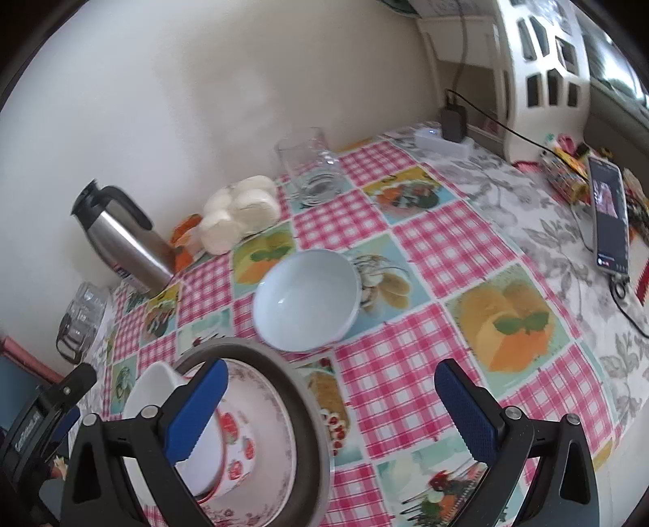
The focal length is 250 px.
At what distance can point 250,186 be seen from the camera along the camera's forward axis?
0.388 metres

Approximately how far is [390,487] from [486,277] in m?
0.237

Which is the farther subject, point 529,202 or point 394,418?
point 529,202

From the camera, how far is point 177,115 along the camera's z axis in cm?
36.6

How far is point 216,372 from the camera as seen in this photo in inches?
3.81

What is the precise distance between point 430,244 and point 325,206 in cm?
18.9

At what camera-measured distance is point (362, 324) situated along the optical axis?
0.265m

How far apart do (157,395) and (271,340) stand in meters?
0.122

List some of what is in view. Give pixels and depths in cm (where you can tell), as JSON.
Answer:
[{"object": "steel jug", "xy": [122, 235], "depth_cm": 34.3}, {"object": "glass jar", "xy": [308, 166]}, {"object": "pink-flowered plate", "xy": [276, 422], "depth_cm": 19.3}, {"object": "plain white bowl", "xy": [308, 300], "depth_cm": 27.0}, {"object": "phone", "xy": [609, 219]}, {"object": "grey plate", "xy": [252, 352], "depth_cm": 21.7}]

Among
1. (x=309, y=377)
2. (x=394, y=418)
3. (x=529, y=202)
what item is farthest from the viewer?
(x=529, y=202)

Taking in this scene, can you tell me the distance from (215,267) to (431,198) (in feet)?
1.210

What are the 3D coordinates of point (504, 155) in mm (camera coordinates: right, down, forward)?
(339, -252, 344)

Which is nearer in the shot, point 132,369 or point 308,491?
point 308,491

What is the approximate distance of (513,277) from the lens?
8.95 inches

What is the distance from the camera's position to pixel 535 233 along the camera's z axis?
0.243 m

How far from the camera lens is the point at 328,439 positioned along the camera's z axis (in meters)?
0.154

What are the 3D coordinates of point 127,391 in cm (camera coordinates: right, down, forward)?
(-37.8, 19.9, 32.2)

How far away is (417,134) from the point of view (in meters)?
0.405
